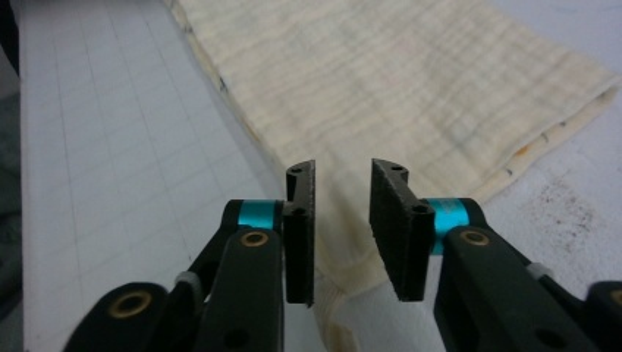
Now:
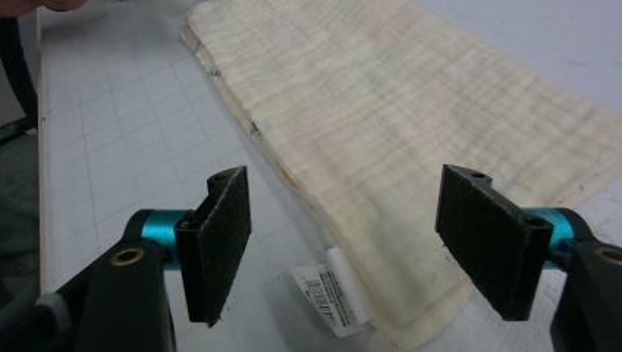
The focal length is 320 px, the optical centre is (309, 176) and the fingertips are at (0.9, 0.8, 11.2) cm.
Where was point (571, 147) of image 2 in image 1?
[537, 97]
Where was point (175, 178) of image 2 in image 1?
[146, 136]
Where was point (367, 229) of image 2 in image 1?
[322, 179]
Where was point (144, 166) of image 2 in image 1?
[117, 125]
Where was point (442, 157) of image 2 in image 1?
[407, 110]
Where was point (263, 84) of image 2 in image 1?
[234, 39]
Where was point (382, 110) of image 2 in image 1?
[351, 63]
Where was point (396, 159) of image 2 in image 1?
[360, 111]
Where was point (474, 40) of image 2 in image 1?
out of view
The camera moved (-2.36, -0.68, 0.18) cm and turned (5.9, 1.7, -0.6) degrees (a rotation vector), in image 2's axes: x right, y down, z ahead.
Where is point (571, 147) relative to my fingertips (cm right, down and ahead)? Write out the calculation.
Match in image 1: (537, 97)
Lens distortion: small
Without the rotation = (537, 97) rotated by (-5.9, -1.7, 0.6) degrees = (519, 135)
Shift in x = 519 - 571 = -52 px
Pixels from centre = 519 - 309 = 210 px
Depth = (focal length × move right - pixels from centre × move ahead) / shift = (320 × (-2.36) - 210 × 0.18) / (-52) = (-755.2 - 37.8) / (-52) = -793 / (-52) = 15.2 cm
Right of the camera ≈ 12.6 cm
Down from the camera ≈ -1.4 cm
Offset = (right, down, depth) - fingertips = (12.6, -1.4, 15.2) - (0.9, 0.8, 11.2) = (11.7, -2.2, 4.0) cm
Would the fingertips close on that exact spot? no
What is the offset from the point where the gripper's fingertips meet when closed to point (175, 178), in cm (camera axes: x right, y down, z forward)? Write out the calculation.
Match in image 1: (146, 136)
Lens distortion: small
Without the rotation = (146, 136) rotated by (-5.9, -1.7, 0.6) degrees = (135, 167)
Shift in x = 135 - 175 = -40 px
Pixels from centre = 135 - 309 = -174 px
Depth = (focal length × move right - pixels from centre × move ahead) / shift = (320 × (-2.36) - (-174) × 0.18) / (-40) = (-755.2 - (-31.32)) / (-40) = -723.88 / (-40) = 18.1 cm
Right of the camera = (x - centre x) × depth / focal length = (175 - 309) × 18.1 / 320 = -7.6 cm
Down from the camera = (y - centre y) × depth / focal length = (178 - 176) × 18.1 / 320 = 0.1 cm
Offset = (right, down, depth) - fingertips = (-7.6, 0.1, 18.1) - (0.9, 0.8, 11.2) = (-8.5, -0.7, 6.9) cm
Would the fingertips close on that exact spot? no
